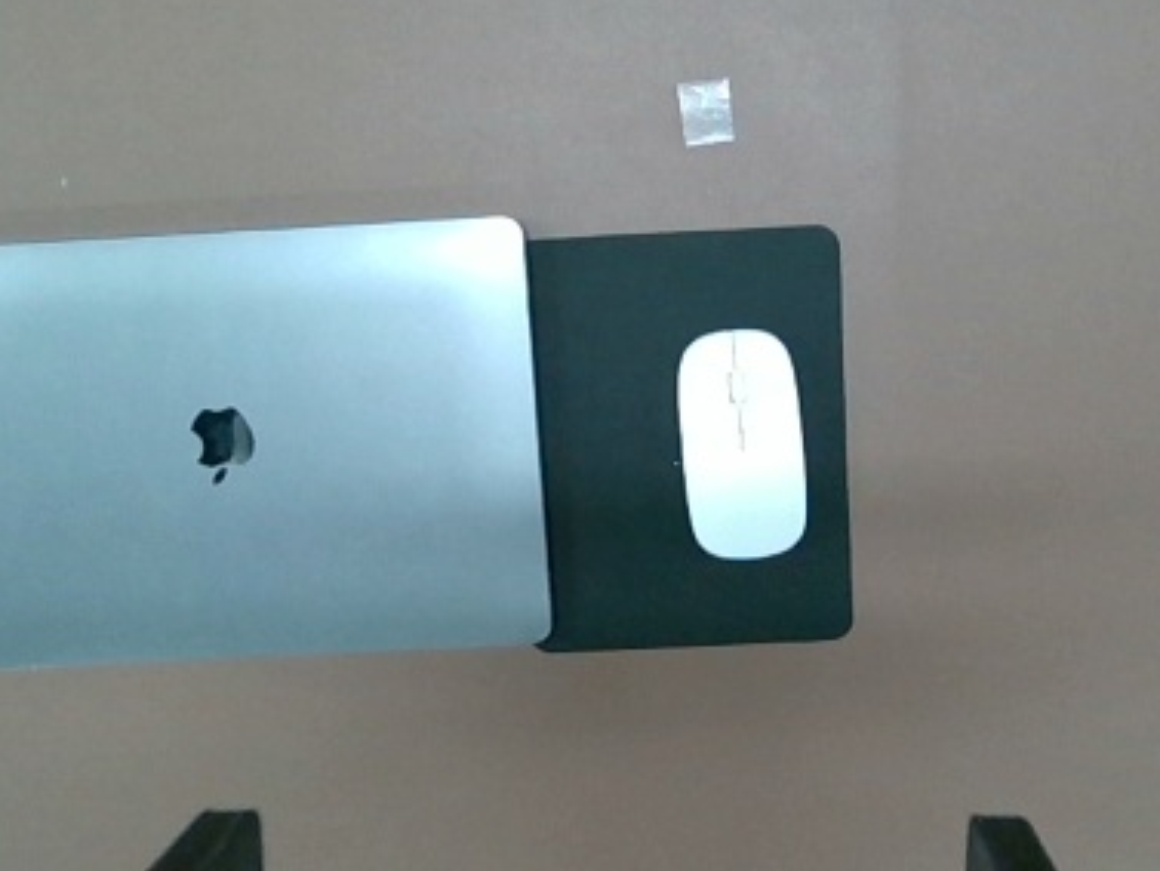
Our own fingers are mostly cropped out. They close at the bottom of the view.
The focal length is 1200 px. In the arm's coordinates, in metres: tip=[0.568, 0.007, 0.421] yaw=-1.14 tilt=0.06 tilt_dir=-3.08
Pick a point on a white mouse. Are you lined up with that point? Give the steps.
White mouse: pixel (733, 377)
Where the gripper would land: (690, 396)
Offset right in the picture ≈ 0.021 m
Offset up in the picture ≈ 0.009 m
Picture right, in the arm's axes = (cos(yaw), sin(yaw)) = (cos(-1.14), sin(-1.14)) = (0.418, -0.909)
Picture up, in the arm's axes = (-sin(yaw), cos(yaw)) = (0.909, 0.418)
Move = offset right × picture right + offset up × picture up = 0.021 × (0.418, -0.909) + 0.009 × (0.909, 0.418) = (0.017, -0.015) m
Target = tip + move = (0.568, 0.007) + (0.017, -0.015) = (0.585, -0.008) m
Length of the move = √(0.017² + (-0.015)²) = 0.023 m
Lined up (within 0.02 m)? 0.023 ≥ 0.02, so no
